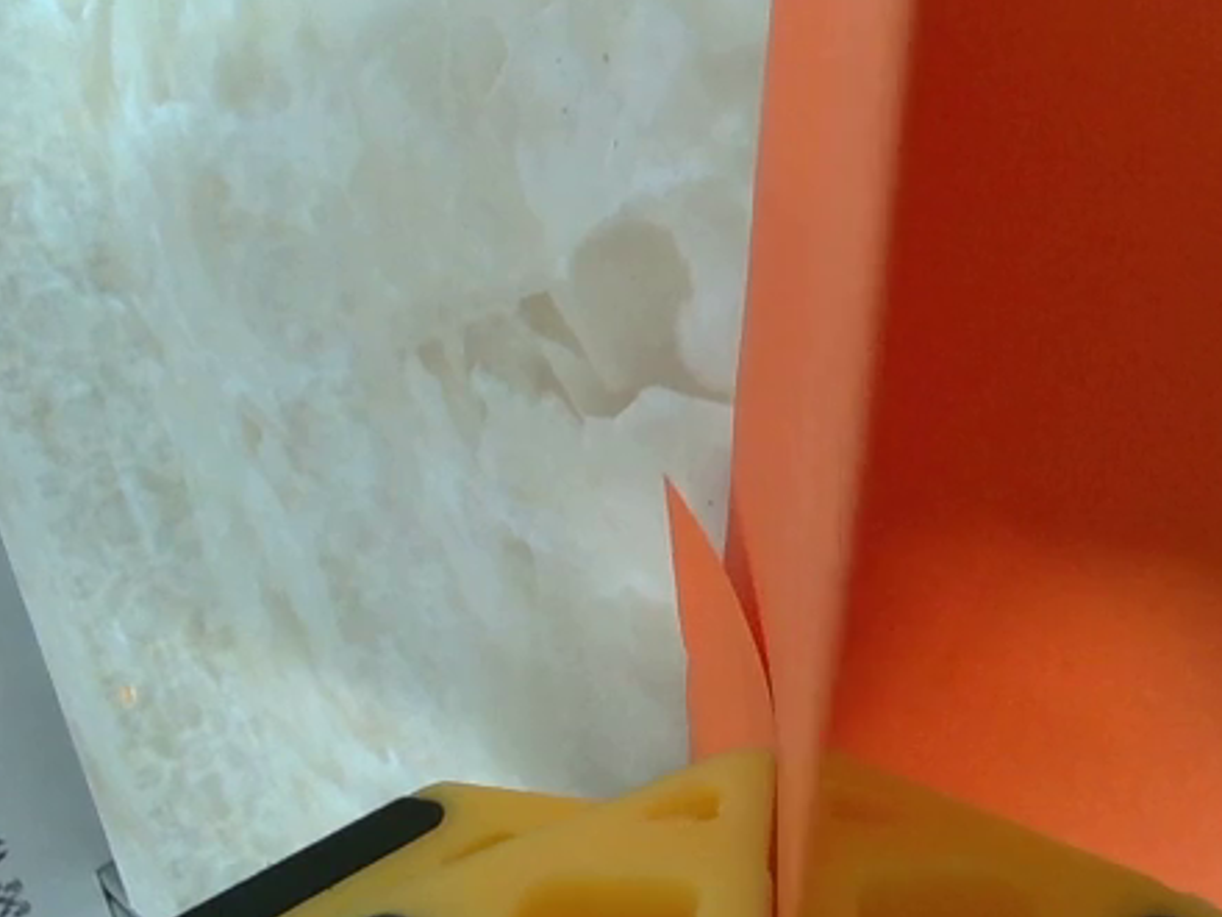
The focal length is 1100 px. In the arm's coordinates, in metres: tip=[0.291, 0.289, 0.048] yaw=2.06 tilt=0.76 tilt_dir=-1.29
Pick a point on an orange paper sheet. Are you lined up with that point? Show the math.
Orange paper sheet: at (1220, 348)
Where the gripper would land if lowered vertically: (948, 678)
Error right in the picture ≈ 0.020 m
Error up in the picture ≈ 0.038 m
Picture right, in the arm's axes = (cos(yaw), sin(yaw)) = (cos(2.06), sin(2.06)) = (-0.470, 0.883)
Picture up, in the arm's axes = (-sin(yaw), cos(yaw)) = (-0.883, -0.470)
Move = error right · picture right + error up · picture up = 0.020 · (-0.470, 0.883) + 0.038 · (-0.883, -0.470) = (-0.043, 0.000) m
Target = tip + move = (0.291, 0.289) + (-0.043, 0.000) = (0.248, 0.289) m
Distance to move = √((-0.043)² + 0.000²) = 0.043 m
Lined up (within 0.02 m)? 0.043 ≥ 0.02, so no
